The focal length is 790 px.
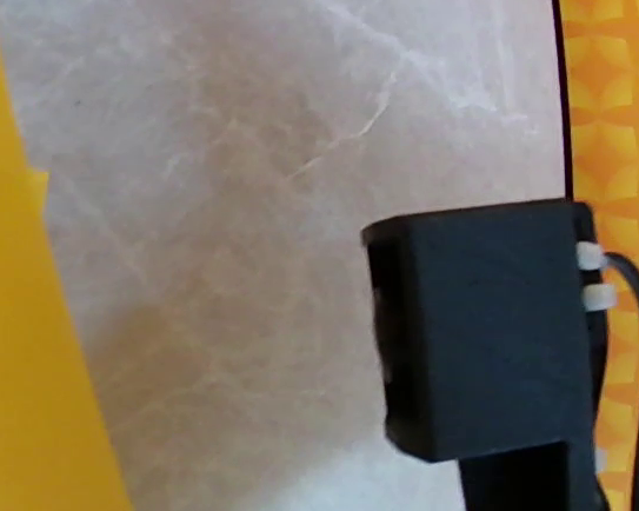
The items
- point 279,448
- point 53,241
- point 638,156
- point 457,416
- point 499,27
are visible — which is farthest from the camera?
point 638,156

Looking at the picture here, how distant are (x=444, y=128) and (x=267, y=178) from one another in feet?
0.473

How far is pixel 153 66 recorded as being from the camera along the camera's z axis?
18.8 centimetres

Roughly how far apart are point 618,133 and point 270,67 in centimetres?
46.8

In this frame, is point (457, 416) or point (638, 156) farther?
point (638, 156)

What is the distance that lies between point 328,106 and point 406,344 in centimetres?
14.6

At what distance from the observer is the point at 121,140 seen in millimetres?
179

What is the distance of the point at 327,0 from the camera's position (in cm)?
26.2

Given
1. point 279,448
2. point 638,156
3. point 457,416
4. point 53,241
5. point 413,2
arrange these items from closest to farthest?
point 457,416
point 53,241
point 279,448
point 413,2
point 638,156

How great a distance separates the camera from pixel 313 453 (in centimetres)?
25.5

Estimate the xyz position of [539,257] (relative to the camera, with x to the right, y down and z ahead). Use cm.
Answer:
(3.7, 0.0, 12.8)

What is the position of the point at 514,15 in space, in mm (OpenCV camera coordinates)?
(126, -149, 467)

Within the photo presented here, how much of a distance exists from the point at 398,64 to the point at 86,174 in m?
0.174

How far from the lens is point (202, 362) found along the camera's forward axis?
0.204m

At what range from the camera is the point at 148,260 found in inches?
7.35

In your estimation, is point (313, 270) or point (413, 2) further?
point (413, 2)

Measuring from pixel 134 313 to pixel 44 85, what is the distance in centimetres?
5.8

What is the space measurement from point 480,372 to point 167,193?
0.099 metres

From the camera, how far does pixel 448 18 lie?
1.192ft

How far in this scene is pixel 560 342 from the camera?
127mm

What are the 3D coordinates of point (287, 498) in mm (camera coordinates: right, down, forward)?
(-9, 76, 242)

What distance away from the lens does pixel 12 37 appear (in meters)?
0.150

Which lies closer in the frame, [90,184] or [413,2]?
[90,184]
